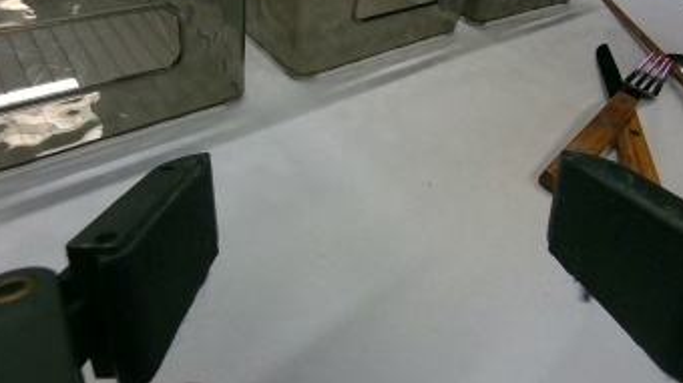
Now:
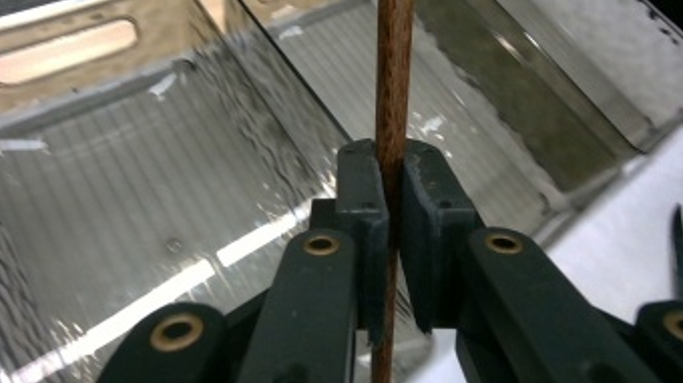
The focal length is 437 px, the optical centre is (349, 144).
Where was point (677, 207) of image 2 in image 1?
[603, 46]
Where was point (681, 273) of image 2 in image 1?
[613, 80]
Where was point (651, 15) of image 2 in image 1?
out of view
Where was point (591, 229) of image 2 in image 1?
[504, 48]
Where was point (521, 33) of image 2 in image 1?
out of view
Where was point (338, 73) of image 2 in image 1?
out of view
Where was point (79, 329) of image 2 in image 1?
out of view
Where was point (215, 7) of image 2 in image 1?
out of view
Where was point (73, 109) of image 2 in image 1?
out of view
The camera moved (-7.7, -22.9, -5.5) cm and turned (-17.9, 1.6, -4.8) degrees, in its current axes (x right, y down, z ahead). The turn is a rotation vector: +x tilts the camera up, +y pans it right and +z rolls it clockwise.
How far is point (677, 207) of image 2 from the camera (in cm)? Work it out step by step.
Match in image 1: (603, 46)
Lens distortion: small
Without the rotation = (603, 46) rotated by (17.9, -1.6, 4.8) degrees = (631, -85)
Parallax in y = -85 - 207 = -292 px
Pixels from centre = -85 - 144 = -229 px
Depth = (focal length * move down - pixels from centre * move ahead) / parallax = (437 * (-22.9) - (-229) * (-5.5)) / (-292) = (-10007.3 - 1259.5) / (-292) = -11266.8 / (-292) = 38.6 cm
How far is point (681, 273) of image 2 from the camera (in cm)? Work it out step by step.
Match in image 1: (613, 80)
Lens distortion: small
Without the rotation = (613, 80) rotated by (17.9, -1.6, 4.8) degrees = (631, -44)
Parallax in y = -44 - 273 = -317 px
Pixels from centre = -44 - 144 = -188 px
Depth = (focal length * move down - pixels from centre * move ahead) / parallax = (437 * (-22.9) - (-188) * (-5.5)) / (-317) = (-10007.3 - 1034) / (-317) = -11041.3 / (-317) = 34.8 cm
